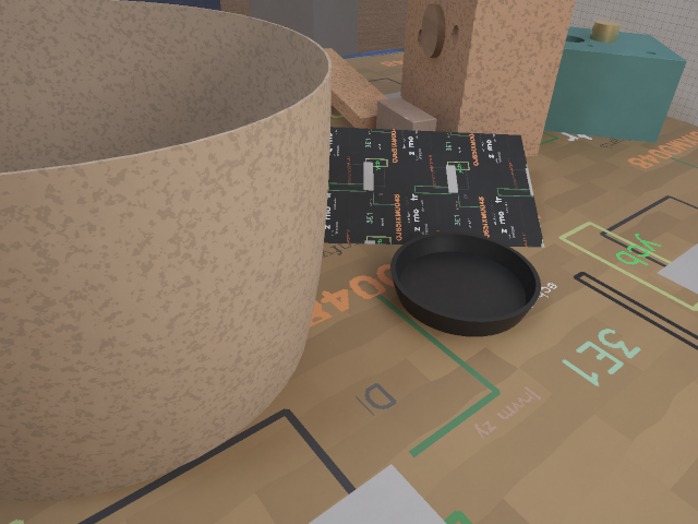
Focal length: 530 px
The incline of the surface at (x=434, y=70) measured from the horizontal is 90°.
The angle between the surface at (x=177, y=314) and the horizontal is 87°.
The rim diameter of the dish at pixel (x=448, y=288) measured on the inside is 2.9 inches.
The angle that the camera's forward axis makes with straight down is 55°.
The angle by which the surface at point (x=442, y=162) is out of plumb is 65°.
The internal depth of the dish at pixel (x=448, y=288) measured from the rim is 0.4 inches.
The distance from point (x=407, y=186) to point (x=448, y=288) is 3.5 inches.
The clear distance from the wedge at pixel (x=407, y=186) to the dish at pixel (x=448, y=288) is 0.4 inches.
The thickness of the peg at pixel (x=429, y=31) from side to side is 1.6 inches.
